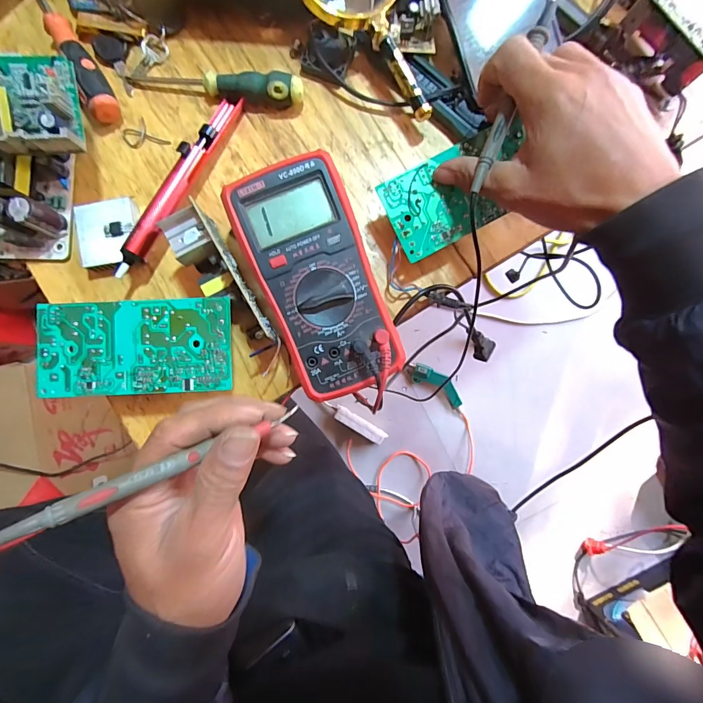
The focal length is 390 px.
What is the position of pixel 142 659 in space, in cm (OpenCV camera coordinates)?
(-11.1, 16.3, 20.4)

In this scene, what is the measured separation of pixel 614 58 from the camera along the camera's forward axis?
13.50 inches

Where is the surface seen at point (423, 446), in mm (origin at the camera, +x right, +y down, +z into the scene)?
(166, 219, 887)

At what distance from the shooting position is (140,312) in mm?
299

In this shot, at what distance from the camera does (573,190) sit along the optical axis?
23.6 cm

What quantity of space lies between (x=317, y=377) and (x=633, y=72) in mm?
384

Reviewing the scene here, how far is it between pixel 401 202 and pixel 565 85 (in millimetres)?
125

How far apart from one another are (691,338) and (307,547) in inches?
16.63

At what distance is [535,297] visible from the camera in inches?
34.47

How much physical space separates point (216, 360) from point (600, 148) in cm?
28.8

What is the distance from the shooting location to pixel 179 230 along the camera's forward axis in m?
0.29

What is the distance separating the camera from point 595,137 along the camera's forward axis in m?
0.22

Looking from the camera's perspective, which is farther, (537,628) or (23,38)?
(23,38)

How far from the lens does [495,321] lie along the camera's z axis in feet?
3.04

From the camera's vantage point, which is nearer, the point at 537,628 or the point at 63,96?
the point at 537,628

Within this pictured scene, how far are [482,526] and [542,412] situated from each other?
0.50m

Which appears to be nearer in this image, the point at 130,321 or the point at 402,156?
the point at 130,321

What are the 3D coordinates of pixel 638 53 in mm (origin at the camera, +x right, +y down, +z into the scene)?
(256, -266, 344)

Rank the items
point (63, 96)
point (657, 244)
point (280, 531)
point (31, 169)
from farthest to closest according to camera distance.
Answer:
point (280, 531) → point (31, 169) → point (63, 96) → point (657, 244)

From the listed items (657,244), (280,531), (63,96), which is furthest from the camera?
(280,531)

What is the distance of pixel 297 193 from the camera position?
29.6 cm

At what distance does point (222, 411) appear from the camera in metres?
0.21

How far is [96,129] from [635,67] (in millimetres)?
480
